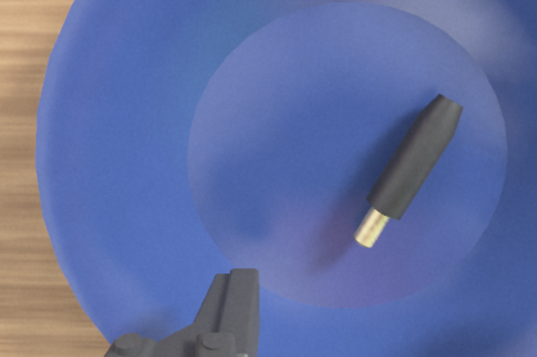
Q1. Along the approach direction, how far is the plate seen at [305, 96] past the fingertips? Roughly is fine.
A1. 2 centimeters

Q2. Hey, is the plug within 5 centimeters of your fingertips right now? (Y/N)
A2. Y

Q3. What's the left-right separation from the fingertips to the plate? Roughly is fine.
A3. 3 centimeters left

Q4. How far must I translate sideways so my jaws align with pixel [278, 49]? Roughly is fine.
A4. 3 centimeters left

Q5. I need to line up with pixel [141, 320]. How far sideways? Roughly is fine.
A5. 7 centimeters left

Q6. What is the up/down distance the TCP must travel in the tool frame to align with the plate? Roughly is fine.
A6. 4 centimeters up

